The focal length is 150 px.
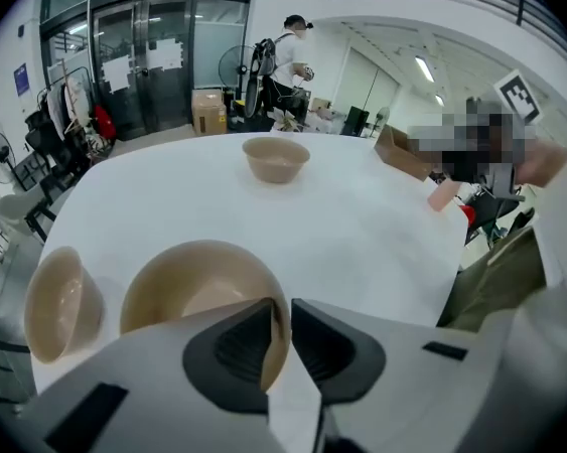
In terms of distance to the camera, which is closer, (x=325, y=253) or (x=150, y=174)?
(x=325, y=253)

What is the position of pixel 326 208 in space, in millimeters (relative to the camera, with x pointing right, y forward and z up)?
(70, 242, 29)

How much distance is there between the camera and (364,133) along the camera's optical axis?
14.951 ft

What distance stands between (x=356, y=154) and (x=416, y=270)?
39.4 cm

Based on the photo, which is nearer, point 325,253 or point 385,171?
point 325,253

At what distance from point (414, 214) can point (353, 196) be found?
0.170 meters

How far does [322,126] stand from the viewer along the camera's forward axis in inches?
108.28

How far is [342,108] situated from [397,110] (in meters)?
2.775

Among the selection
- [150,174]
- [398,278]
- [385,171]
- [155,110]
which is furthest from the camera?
[155,110]

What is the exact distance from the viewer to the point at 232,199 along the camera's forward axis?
0.219m

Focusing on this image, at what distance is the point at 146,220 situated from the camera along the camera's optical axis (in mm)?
169

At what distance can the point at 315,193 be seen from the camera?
0.262 metres

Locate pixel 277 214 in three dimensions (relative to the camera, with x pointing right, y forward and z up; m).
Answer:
(-0.009, 0.215, 0.017)

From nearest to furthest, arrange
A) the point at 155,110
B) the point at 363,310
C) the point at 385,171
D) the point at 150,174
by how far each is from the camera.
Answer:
1. the point at 363,310
2. the point at 150,174
3. the point at 385,171
4. the point at 155,110

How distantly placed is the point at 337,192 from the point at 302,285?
194 mm

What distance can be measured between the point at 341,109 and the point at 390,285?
495.9 cm

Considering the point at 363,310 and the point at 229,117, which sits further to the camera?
the point at 229,117

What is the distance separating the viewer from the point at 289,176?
0.792 ft

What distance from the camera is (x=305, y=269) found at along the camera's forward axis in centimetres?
17.1

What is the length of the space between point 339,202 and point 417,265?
6.76 inches

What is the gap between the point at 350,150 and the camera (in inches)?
18.14

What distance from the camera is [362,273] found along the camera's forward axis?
0.587 ft

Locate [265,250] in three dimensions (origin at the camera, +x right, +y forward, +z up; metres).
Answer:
(-0.021, 0.177, -0.028)
